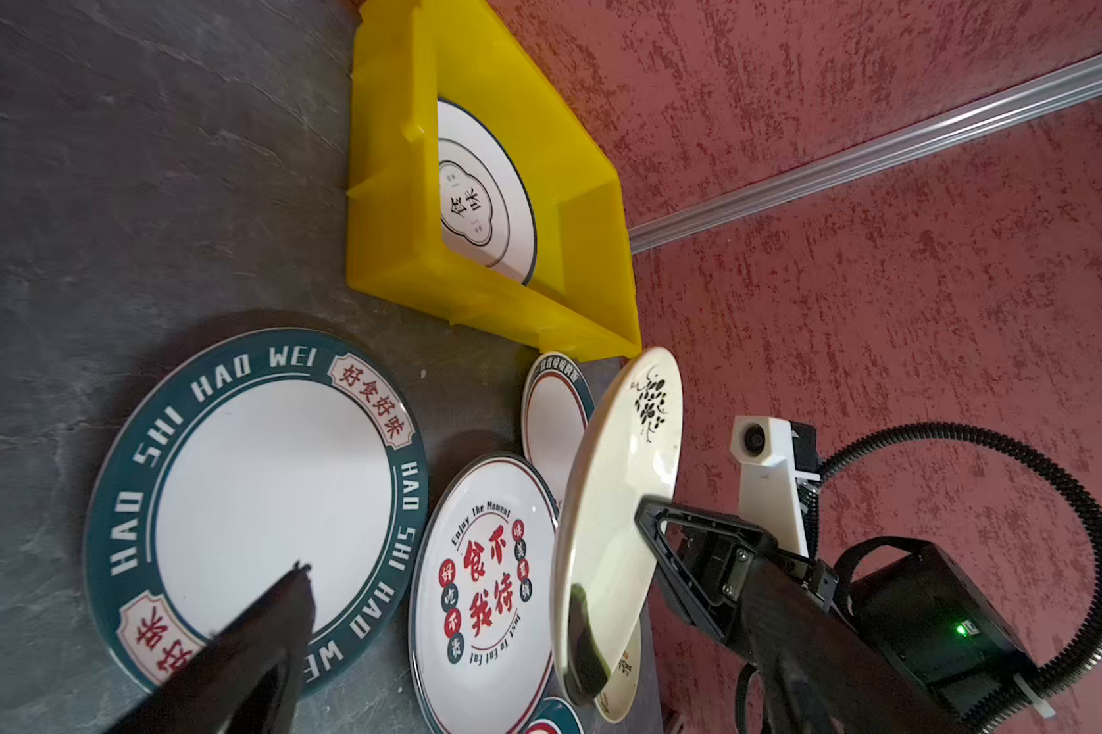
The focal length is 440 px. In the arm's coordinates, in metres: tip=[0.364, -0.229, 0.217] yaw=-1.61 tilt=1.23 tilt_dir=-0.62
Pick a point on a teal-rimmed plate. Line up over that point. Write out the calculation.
Teal-rimmed plate: at (259, 492)
Spot straight below the gripper: (149, 573)
Gap right in the picture ≈ 0.040 m
Gap up in the picture ≈ 0.037 m
Picture right, in the arm's axes = (cos(yaw), sin(yaw)) = (cos(-1.61), sin(-1.61)) = (-0.039, -0.999)
Picture up, in the arm's axes = (-sin(yaw), cos(yaw)) = (0.999, -0.039)
Move = gap right * picture right + gap up * picture up = 0.040 * (-0.039, -0.999) + 0.037 * (0.999, -0.039) = (0.035, -0.041) m
Goal = tip + move = (0.364, -0.229) + (0.035, -0.041) = (0.399, -0.270) m
Length of the move = sqrt(0.035^2 + (-0.041)^2) = 0.054 m
Lined up before moving (within 0.02 m)? 0.054 >= 0.02, so no
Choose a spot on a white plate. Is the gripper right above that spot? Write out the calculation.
White plate: at (483, 594)
Spot straight below the gripper: (149, 573)
Gap right in the picture ≈ 0.240 m
Gap up in the picture ≈ -0.018 m
Picture right, in the arm's axes = (cos(yaw), sin(yaw)) = (cos(-1.61), sin(-1.61)) = (-0.039, -0.999)
Picture up, in the arm's axes = (-sin(yaw), cos(yaw)) = (0.999, -0.039)
Move = gap right * picture right + gap up * picture up = 0.240 * (-0.039, -0.999) + (-0.018) * (0.999, -0.039) = (-0.027, -0.239) m
Goal = tip + move = (0.364, -0.229) + (-0.027, -0.239) = (0.337, -0.468) m
Length of the move = sqrt((-0.027)^2 + (-0.239)^2) = 0.241 m
Lined up (within 0.02 m)? 0.241 >= 0.02, so no
